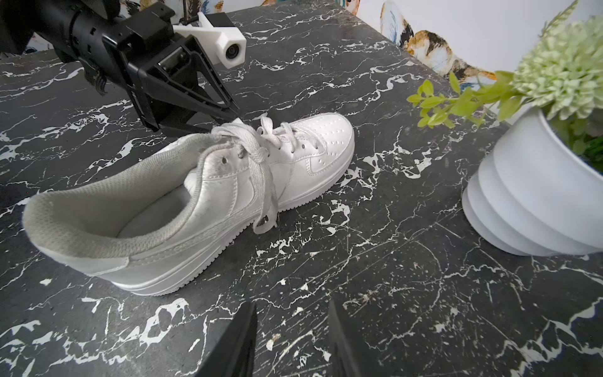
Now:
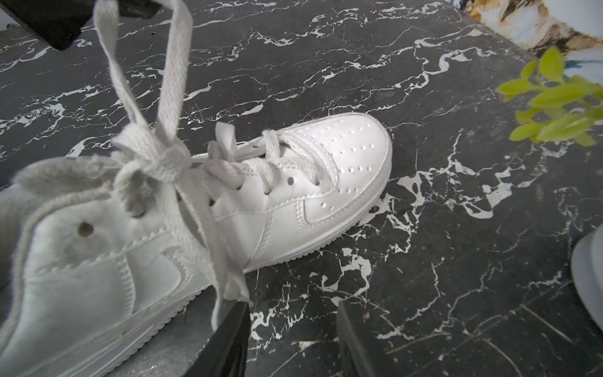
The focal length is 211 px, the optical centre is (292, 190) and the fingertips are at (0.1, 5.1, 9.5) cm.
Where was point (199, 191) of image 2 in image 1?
[261, 150]
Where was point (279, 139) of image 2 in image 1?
[291, 127]
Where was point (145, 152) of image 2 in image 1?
[240, 129]
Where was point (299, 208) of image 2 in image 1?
[308, 162]
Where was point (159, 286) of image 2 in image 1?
[244, 198]
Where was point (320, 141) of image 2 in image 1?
[313, 128]
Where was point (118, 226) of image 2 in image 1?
[234, 161]
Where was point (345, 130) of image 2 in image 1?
[327, 122]
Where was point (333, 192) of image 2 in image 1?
[324, 153]
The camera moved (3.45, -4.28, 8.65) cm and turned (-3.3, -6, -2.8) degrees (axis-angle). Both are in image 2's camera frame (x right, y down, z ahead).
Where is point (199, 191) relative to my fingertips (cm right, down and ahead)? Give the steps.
Match in image 1: (261, 150)
Lens distortion: small
Corrected for the turn = (261, 150) rotated by (3.3, 6, 2.8) degrees = (285, 137)
Shift in x = 285 − 199 = 86 px
Pixels from centre = 285 − 292 = -7 px
Depth = (focal length × move right − pixels from centre × move ahead) / shift = (211 × 3.45 − (-7) × 8.65) / 86 = (727.95 − (-60.55)) / 86 = 788.5 / 86 = 9.2 cm
Right of the camera = (x − centre x) × depth / focal length = (199 − 292) × 9.2 / 211 = -4.1 cm
Down from the camera = (y − centre y) × depth / focal length = (191 − 190) × 9.2 / 211 = 0.0 cm
From the fingertips = (right, down, depth) − fingertips = (-4.1, 0.0, 9.2) − (0.1, 5.1, 9.5) = (-4.2, -5.1, -0.3) cm
Between the fingers? no
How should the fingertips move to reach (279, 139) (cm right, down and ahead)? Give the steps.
Match in image 1: (291, 127)
Lens distortion: small
Corrected for the turn = (291, 127) rotated by (3.3, 6, 2.8) degrees = (317, 114)
Shift in x = 317 − 279 = 38 px
Pixels from centre = 317 − 292 = 25 px
Depth = (focal length × move right − pixels from centre × move ahead) / shift = (211 × 3.45 − 25 × 8.65) / 38 = (727.95 − 216.25) / 38 = 511.7 / 38 = 13.5 cm
Right of the camera ≈ -0.9 cm
Down from the camera ≈ -3.1 cm
From the fingertips = (right, down, depth) − fingertips = (-0.9, -3.1, 13.5) − (0.1, 5.1, 9.5) = (-1.0, -8.2, 4.0) cm
Between the fingers? no
